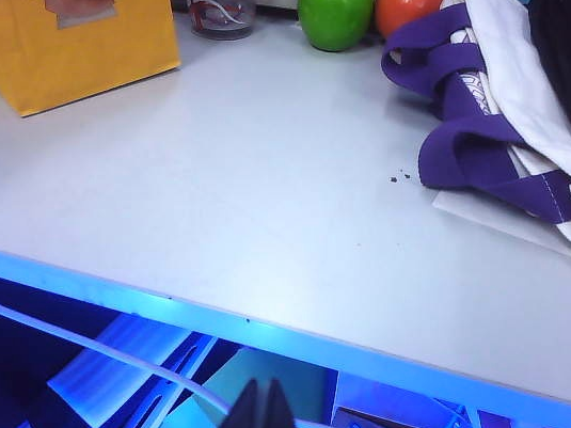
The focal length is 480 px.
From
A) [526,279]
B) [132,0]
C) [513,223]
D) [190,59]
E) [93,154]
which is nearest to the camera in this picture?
[526,279]

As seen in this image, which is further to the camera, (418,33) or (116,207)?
(418,33)

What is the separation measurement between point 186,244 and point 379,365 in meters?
0.131

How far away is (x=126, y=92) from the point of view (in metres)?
0.437

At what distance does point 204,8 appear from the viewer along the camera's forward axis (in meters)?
0.515

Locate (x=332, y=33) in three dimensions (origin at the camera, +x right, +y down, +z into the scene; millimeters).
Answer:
(49, -187, 496)

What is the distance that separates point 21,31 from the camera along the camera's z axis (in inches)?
14.43

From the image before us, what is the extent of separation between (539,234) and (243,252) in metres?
0.186

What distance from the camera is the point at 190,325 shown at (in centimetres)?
26.6

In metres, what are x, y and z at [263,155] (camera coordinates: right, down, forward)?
(-0.017, -0.045, 0.369)

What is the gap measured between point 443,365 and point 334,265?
0.081 metres

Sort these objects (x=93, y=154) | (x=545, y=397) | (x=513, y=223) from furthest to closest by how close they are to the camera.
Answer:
(x=93, y=154) > (x=513, y=223) > (x=545, y=397)

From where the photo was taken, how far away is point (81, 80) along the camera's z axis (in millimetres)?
413

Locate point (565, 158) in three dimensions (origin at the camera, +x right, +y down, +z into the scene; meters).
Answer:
(0.169, -0.033, 0.286)

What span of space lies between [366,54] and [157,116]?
0.791 feet

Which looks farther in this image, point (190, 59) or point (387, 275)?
point (190, 59)

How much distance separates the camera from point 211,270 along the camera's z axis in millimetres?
280

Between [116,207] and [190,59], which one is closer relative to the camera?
[116,207]

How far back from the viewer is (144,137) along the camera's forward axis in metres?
0.383

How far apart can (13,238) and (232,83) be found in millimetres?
238

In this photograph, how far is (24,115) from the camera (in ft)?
1.315

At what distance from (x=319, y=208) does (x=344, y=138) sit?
92 millimetres

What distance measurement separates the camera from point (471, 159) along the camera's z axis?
0.310m
